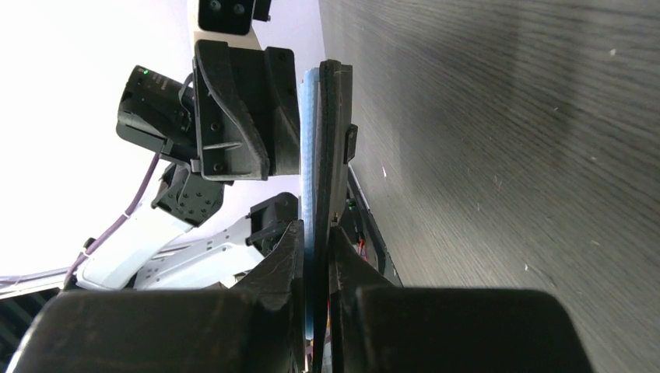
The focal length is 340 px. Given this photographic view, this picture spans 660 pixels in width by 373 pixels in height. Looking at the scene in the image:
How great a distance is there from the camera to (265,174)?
197mm

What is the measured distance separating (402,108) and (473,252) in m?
0.11

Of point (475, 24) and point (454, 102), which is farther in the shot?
point (454, 102)

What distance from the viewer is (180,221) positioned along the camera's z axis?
0.38m

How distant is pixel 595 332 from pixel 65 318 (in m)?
0.13

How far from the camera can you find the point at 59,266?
2.642 feet

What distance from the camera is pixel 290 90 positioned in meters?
0.25

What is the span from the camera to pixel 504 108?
0.12 metres

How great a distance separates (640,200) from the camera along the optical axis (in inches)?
3.01

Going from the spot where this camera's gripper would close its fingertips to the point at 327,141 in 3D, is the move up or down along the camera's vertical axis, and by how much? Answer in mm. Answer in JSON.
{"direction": "up", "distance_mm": 32}

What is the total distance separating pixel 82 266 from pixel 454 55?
1.546ft

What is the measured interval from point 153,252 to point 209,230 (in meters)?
0.40

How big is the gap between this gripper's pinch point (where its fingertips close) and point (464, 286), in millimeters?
93

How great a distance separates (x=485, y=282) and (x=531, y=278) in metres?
0.04

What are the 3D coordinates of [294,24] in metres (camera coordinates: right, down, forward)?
(-0.054, -0.285, 0.574)

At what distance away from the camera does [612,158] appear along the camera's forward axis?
81 mm

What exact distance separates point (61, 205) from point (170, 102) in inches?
23.49

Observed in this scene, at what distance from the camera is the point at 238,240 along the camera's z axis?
0.44 metres

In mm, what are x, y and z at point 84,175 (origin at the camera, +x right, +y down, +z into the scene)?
(-488, -31, 674)

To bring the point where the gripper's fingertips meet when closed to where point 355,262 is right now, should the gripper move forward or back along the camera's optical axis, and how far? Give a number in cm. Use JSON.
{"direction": "back", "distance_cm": 5.2}

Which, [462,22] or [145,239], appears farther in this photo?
[145,239]

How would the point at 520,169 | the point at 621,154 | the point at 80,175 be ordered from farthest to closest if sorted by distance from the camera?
1. the point at 80,175
2. the point at 520,169
3. the point at 621,154

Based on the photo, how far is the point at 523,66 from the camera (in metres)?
0.11

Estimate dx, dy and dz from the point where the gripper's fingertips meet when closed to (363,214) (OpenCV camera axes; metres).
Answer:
(0.052, 0.013, 0.295)

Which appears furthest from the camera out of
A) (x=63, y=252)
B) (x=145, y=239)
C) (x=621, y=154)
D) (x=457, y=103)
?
(x=63, y=252)

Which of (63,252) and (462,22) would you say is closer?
(462,22)

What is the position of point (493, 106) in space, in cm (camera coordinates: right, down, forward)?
(6.3, -3.2, 12.5)
